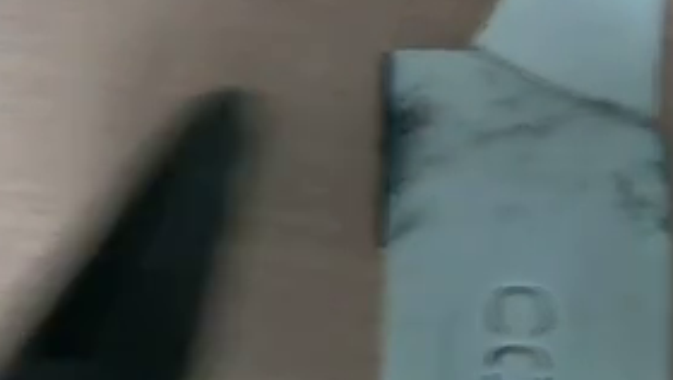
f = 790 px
**Question:** Where along the depth axis is the blade at (515, 345), counting from the camera?
A. 1.6 inches
B. 2.7 inches
C. 4.5 inches
**Answer:** C

**Question:** In the actual world, the blade at (515, 345) is how far from the spot at pixel (621, 328)?
**Answer:** 0.6 inches.

**Question:** Work out how far the spot at pixel (621, 328) is from the camera's viewpoint.
A. 2.5 inches
B. 4.5 inches
**Answer:** B

**Question:** Is the spot at pixel (472, 330) or the spot at pixel (70, 70) the nearer one?
A. the spot at pixel (70, 70)
B. the spot at pixel (472, 330)
**Answer:** B

**Question:** What is the direct line distance between the spot at pixel (46, 181) and the spot at pixel (472, 330)?
A. 1.8 inches
B. 1.1 inches
C. 2.9 inches
D. 4.7 inches
**Answer:** C

**Question:** Which of these is closer to the viewer: the spot at pixel (633, 263) or the spot at pixel (46, 181)?
A. the spot at pixel (633, 263)
B. the spot at pixel (46, 181)
**Answer:** A

**Question:** For this image, determine the depth of the spot at pixel (419, 316).
A. 4.6 inches
B. 2.6 inches
**Answer:** A

